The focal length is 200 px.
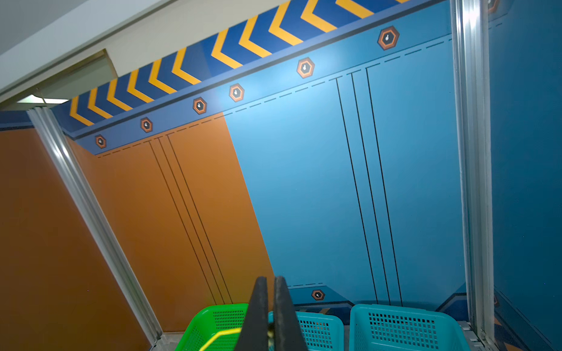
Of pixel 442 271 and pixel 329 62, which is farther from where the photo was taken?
pixel 442 271

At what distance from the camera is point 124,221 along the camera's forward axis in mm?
771

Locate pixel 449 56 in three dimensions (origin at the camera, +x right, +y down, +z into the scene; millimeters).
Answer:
(383, -252, 471)

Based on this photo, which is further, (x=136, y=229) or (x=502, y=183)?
(x=136, y=229)

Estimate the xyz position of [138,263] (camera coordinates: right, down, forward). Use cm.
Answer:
(-58.8, 33.9, 82.7)

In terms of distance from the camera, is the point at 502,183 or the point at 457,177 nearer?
the point at 502,183

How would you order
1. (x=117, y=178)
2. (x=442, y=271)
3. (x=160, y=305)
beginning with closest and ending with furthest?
(x=442, y=271) < (x=117, y=178) < (x=160, y=305)

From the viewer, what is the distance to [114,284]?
79.4cm

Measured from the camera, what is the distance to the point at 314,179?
614 mm

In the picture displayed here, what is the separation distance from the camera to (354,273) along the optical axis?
0.69 metres

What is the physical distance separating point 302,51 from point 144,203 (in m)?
0.71

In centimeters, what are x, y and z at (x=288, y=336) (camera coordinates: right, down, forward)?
(0.2, 4.7, 6.5)

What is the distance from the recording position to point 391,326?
622mm

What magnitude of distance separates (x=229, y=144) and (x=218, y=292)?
56.3 centimetres

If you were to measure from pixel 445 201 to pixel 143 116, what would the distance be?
920 mm

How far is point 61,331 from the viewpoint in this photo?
0.63 m

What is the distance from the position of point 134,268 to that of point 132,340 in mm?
267

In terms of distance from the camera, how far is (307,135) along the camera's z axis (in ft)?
1.90

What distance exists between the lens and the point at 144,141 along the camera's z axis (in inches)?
25.86

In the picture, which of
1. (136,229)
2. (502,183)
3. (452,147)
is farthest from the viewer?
(136,229)

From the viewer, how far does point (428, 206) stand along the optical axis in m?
0.58

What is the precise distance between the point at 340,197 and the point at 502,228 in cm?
35.8

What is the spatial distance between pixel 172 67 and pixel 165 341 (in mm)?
995
